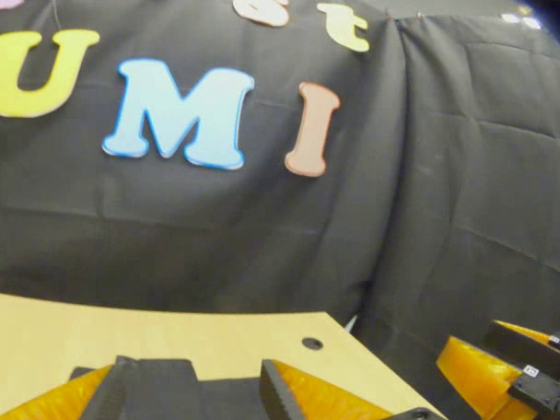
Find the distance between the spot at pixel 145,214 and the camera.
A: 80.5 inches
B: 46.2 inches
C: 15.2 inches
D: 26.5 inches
D
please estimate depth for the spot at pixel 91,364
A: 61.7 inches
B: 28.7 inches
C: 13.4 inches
C
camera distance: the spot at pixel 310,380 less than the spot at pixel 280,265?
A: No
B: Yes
B
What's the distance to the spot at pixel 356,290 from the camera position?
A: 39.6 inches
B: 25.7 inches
A
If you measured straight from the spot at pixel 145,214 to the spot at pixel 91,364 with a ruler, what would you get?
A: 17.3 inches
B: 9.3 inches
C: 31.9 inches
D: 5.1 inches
A
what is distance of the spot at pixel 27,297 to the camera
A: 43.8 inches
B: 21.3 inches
B
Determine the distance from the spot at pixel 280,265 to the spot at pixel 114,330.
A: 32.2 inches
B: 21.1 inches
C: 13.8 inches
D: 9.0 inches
B
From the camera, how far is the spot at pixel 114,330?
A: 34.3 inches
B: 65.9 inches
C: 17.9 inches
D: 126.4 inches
C
